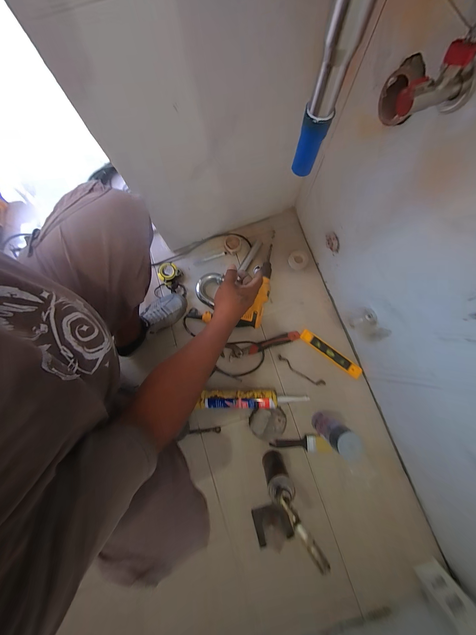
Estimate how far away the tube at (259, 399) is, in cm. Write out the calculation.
Endpoints: (199, 398), (309, 398)
Physical span ≈ 34.4 cm
Span in pixels = 309 - 199 = 110 px
Focal length ≈ 230 px
Depth = focal length · physical span / span in pixels = 230 · 34.4 / 110 = 71.9 cm
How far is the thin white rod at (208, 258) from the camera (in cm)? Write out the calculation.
Endpoints: (193, 264), (226, 253)
Physical span ≈ 12.8 cm
Span in pixels = √((226 - 193)² + (264 - 253)²) = 35 px
Depth = focal length · physical span / span in pixels = 230 · 12.8 / 35 = 84.1 cm
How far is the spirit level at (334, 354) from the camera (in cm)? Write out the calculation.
Endpoints: (301, 332), (361, 375)
Physical span ≈ 24.6 cm
Span in pixels = √((361 - 301)² + (375 - 332)²) = 74 px
Depth = focal length · physical span / span in pixels = 230 · 24.6 / 74 = 76.5 cm
